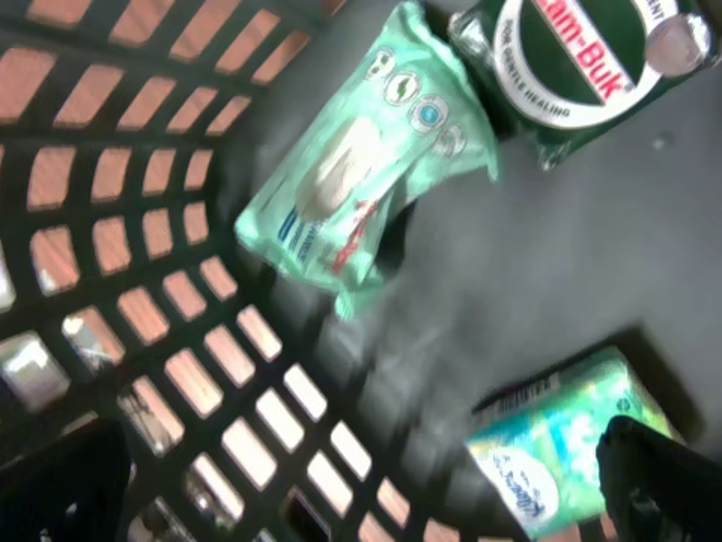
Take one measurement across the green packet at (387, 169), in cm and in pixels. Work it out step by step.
Real size ≈ 9.7 cm
Opposite edges: (304, 281), (464, 68)
Size in the image = √((464 − 304)² + (281 − 68)²) = 266 px
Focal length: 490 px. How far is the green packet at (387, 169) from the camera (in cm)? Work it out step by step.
Distance = focal length × real size ÷ size in the image = 490 × 9.7 ÷ 266 = 17.9 cm
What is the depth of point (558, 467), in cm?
19.3
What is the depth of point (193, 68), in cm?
16.8
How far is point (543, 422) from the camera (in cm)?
19.3
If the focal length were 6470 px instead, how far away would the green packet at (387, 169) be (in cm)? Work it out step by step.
Distance = focal length × real size ÷ size in the image = 6470 × 9.7 ÷ 266 = 235.9 cm
